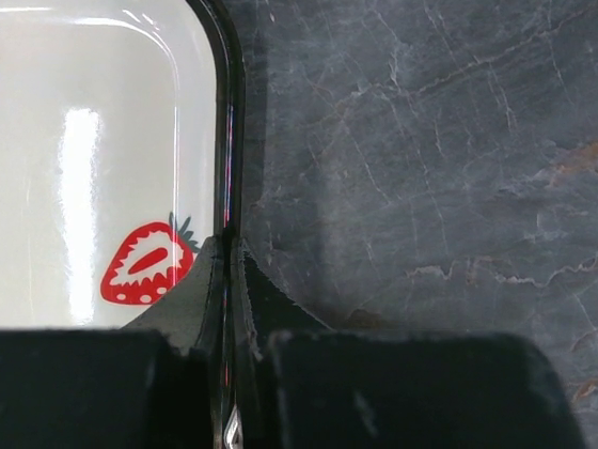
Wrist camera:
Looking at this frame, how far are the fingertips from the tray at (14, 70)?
0.096 m
